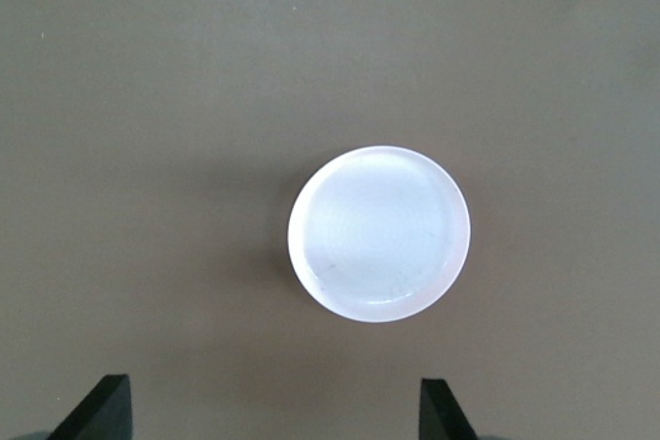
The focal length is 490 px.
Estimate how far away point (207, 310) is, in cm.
52.3
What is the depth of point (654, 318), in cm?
53.5
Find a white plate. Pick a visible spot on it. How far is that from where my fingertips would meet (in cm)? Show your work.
Where the fingertips would meet: at (280, 390), depth ≈ 16.4 cm
White plate: at (380, 220), depth ≈ 50.2 cm
Forward = object depth − fingertip depth = 50.2 − 16.4 = 33.8 cm
Right of the fingertips ≈ 8.0 cm
Down from the fingertips ≈ -5.0 cm
Straight-line distance = √(forward² + right² + down²) = √(33.8² + 8.0² + (-5.0)²) = 35.1 cm
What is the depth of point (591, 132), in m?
0.49
